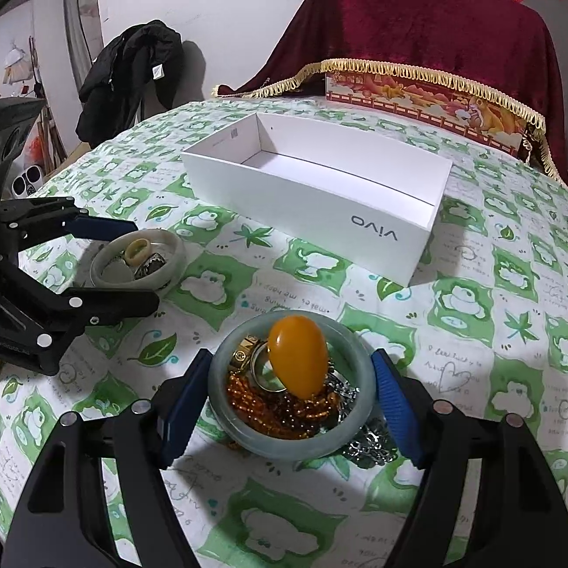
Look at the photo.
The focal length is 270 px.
Question: I'd like the distance from the camera to the amber oval stone.
Answer: 94 millimetres

Question: I'd like to know the width of the amber oval stone.
Answer: 22 millimetres

Question: Before I go further, how long is the amber oval stone?
Answer: 32 millimetres

